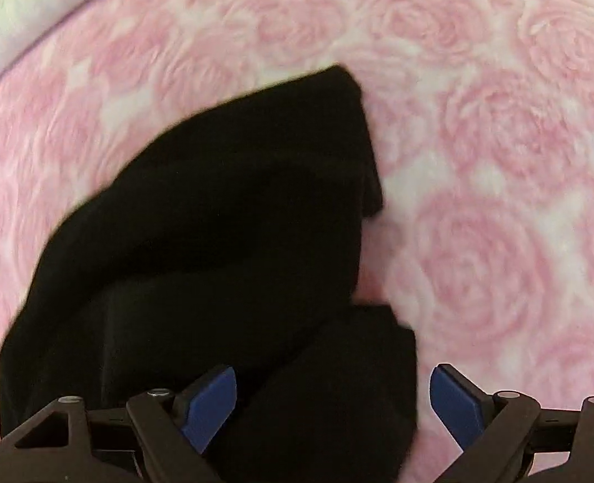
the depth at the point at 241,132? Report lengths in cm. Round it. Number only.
32

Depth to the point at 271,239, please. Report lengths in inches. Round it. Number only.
10

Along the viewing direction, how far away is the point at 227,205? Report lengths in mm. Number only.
273

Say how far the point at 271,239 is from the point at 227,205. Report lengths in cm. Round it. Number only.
4

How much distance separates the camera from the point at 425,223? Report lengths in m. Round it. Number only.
0.30

